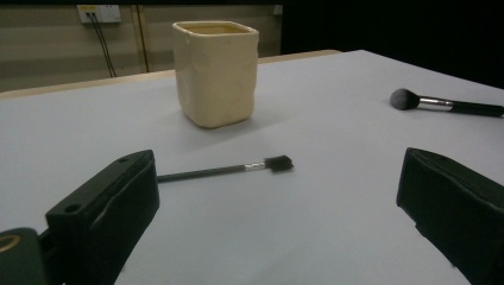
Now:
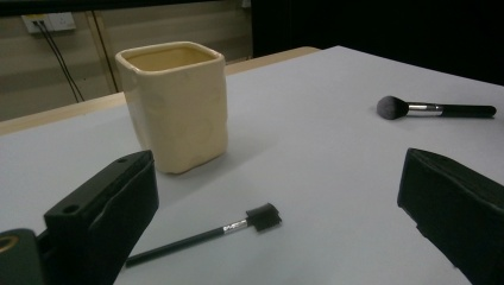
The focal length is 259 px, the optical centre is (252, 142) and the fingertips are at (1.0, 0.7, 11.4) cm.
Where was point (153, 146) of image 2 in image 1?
[194, 100]
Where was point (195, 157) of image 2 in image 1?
[226, 115]
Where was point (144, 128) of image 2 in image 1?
[188, 85]
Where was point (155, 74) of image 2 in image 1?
[204, 36]
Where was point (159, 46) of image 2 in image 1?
[206, 23]
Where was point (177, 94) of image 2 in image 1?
[219, 56]
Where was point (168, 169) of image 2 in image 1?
[203, 121]
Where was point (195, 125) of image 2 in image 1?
[229, 86]
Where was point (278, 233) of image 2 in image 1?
[290, 176]
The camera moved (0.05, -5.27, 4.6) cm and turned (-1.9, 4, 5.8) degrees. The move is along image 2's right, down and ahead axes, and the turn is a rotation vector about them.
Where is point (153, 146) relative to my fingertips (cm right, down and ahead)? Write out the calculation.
In image 1: (194, 100)
Lens distortion: small
With the camera's turn undone = (194, 100) rotated by (1.9, -4, -5.8) degrees = (170, 97)
Disparity in y = 97 - 146 = -49 px
Pixels from centre = 97 - 142 = -45 px
Depth = (focal length * move down - pixels from centre * move ahead) / disparity = (259 * (-5.27) - (-45) * 4.6) / (-49) = (-1364.93 - (-207)) / (-49) = -1157.93 / (-49) = 23.6 cm
Right of the camera = (x - centre x) * depth / focal length = (153 - 252) * 23.6 / 259 = -9.0 cm
Down from the camera = (y - centre y) * depth / focal length = (146 - 142) * 23.6 / 259 = 0.4 cm
Offset = (right, down, depth) - fingertips = (-9.0, 0.4, 23.6) - (1.0, 0.7, 11.4) = (-10.0, -0.3, 12.2) cm
If I closed now, would that point be between the fingertips? no
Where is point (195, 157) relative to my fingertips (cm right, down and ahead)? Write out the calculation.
In image 1: (226, 115)
Lens distortion: small
With the camera's turn undone = (226, 115) rotated by (1.9, -4, -5.8) degrees = (204, 110)
Disparity in y = 110 - 157 = -47 px
Pixels from centre = 110 - 142 = -32 px
Depth = (focal length * move down - pixels from centre * move ahead) / disparity = (259 * (-5.27) - (-32) * 4.6) / (-47) = (-1364.93 - (-147.2)) / (-47) = -1217.73 / (-47) = 25.9 cm
Right of the camera = (x - centre x) * depth / focal length = (195 - 252) * 25.9 / 259 = -5.7 cm
Down from the camera = (y - centre y) * depth / focal length = (157 - 142) * 25.9 / 259 = 1.5 cm
Offset = (right, down, depth) - fingertips = (-5.7, 1.5, 25.9) - (1.0, 0.7, 11.4) = (-6.7, 0.8, 14.5) cm
If I closed now, would that point be between the fingertips? no
